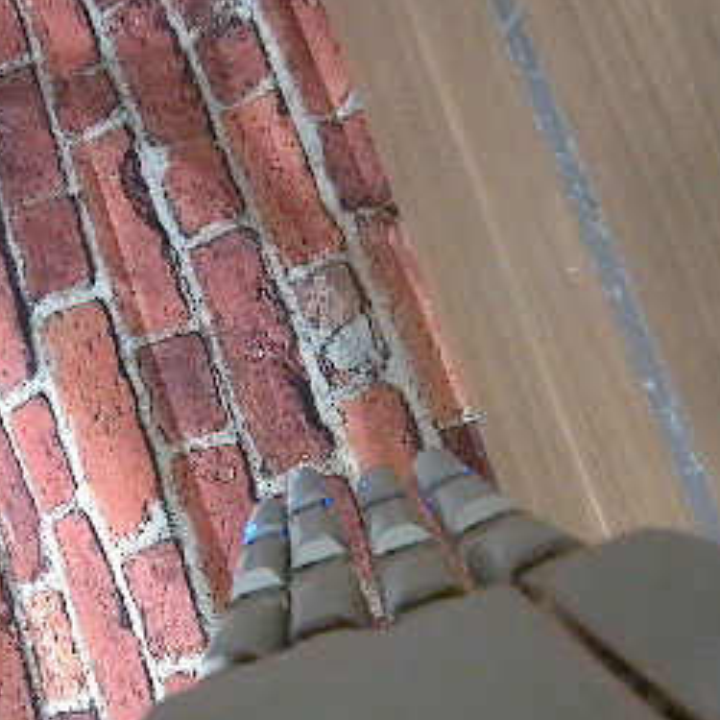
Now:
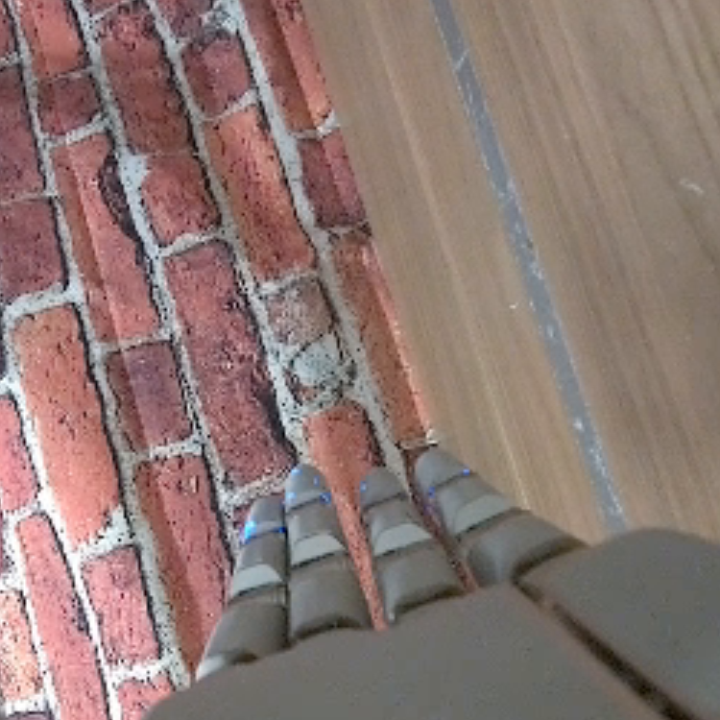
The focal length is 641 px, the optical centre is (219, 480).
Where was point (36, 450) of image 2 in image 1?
[71, 448]
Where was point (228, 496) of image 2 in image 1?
[266, 484]
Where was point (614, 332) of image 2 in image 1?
[696, 283]
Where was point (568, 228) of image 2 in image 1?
[641, 181]
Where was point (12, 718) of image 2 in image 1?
[57, 718]
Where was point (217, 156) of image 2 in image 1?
[237, 145]
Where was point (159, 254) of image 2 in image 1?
[185, 246]
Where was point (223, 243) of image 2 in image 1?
[248, 231]
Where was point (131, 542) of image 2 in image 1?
[171, 536]
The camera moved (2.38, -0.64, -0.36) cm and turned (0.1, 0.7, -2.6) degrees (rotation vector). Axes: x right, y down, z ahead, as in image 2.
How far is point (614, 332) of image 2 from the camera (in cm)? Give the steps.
Match in image 1: (696, 283)
Lens distortion: small, but non-square pixels can throw off triangulation
Depth by eye: about 21.8 cm
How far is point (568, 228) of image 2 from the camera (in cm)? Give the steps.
Match in image 1: (641, 181)
Lens distortion: small, but non-square pixels can throw off triangulation
Depth by eye: about 22.8 cm
